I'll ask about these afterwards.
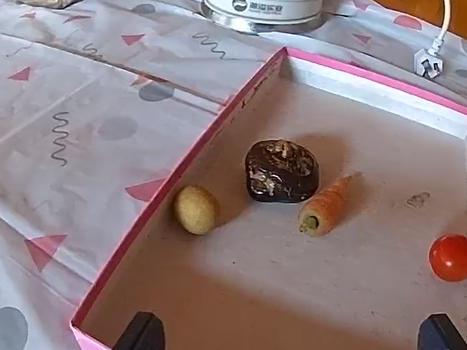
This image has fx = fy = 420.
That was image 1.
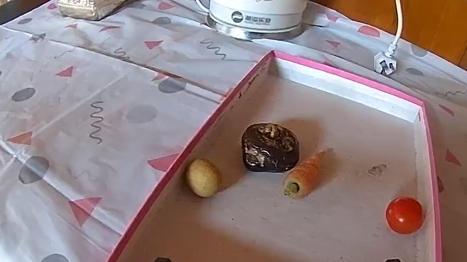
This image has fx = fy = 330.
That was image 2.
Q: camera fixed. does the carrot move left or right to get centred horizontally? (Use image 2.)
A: Left.
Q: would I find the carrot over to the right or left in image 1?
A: Right.
